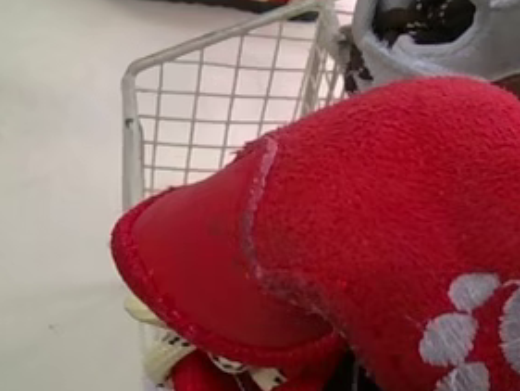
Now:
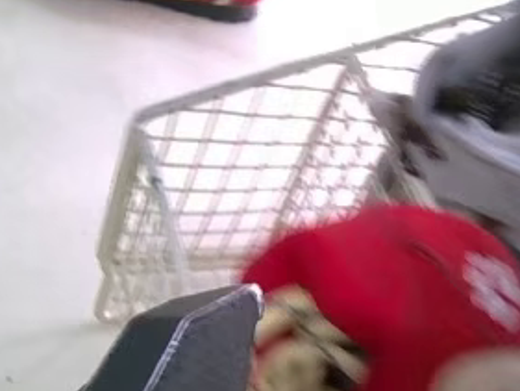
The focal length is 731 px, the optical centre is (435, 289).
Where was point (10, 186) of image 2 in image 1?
[79, 164]
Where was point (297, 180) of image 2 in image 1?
hidden
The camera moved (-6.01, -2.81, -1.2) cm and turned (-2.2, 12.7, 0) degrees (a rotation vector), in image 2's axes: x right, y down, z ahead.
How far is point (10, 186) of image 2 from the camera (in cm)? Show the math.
In image 1: (79, 164)
Lens distortion: small
With the camera's turn undone = (79, 164) rotated by (2.2, -12.7, 0) degrees = (-154, 113)
Parallax in x = -154 - 10 = -164 px
Pixels from centre = -154 - 435 = -589 px
Depth = (focal length * move right - pixels from centre * move ahead) / parallax = (731 * (-6.01) - (-589) * (-1.2)) / (-164) = (-4393.31 - 706.8) / (-164) = -5100.11 / (-164) = 31.1 cm
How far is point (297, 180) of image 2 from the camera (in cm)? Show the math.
In image 1: hidden, so can't triangulate
Depth: about 28.5 cm
